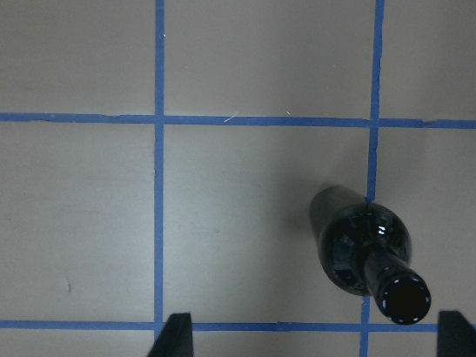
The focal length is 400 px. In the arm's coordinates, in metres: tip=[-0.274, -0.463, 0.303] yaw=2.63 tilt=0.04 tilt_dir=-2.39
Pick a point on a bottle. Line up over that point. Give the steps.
Bottle: at (364, 246)
Where the gripper would land: (289, 208)
Offset right in the image ≈ 0.048 m
Offset up in the image ≈ -0.001 m
Image right, in the arm's axes = (cos(yaw), sin(yaw)) = (cos(2.63), sin(2.63)) = (-0.872, 0.490)
Image up, in the arm's axes = (-sin(yaw), cos(yaw)) = (-0.490, -0.872)
Move = offset right × image right + offset up × image up = 0.048 × (-0.872, 0.490) + (-0.001) × (-0.490, -0.872) = (-0.041, 0.024) m
Target = tip + move = (-0.274, -0.463) + (-0.041, 0.024) = (-0.315, -0.439) m
Length of the move = √((-0.041)² + 0.024²) = 0.048 m
Already lined up (within 0.02 m)? 0.048 ≥ 0.02, so no
